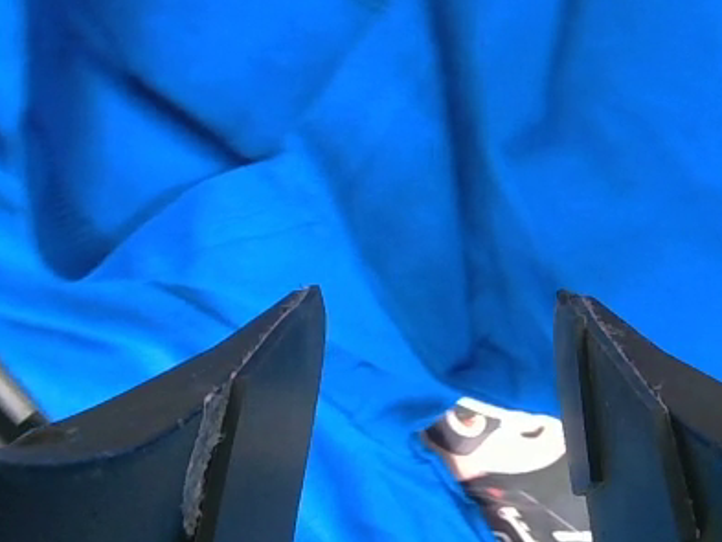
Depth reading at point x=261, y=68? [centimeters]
19.7 centimetres.
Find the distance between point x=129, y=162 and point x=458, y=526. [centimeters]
15.0 centimetres.
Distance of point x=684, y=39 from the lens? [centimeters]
16.7 centimetres.
